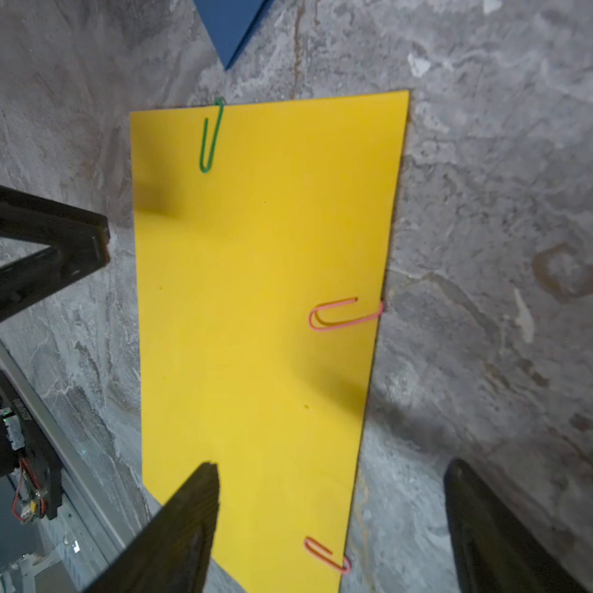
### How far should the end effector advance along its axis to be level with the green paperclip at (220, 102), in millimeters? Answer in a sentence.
The forward distance from the fingertips along the gripper's pointing direction to the green paperclip at (220, 102) is 94 mm.

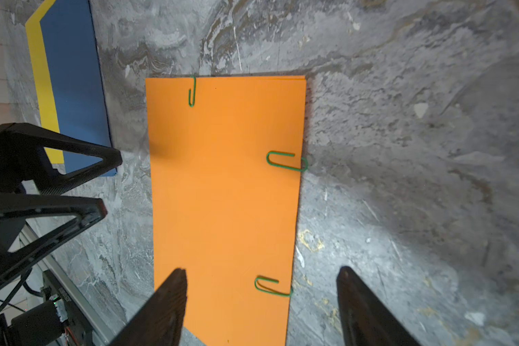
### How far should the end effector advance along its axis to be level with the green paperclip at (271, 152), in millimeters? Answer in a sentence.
The forward distance from the fingertips along the gripper's pointing direction to the green paperclip at (271, 152) is 66 mm.

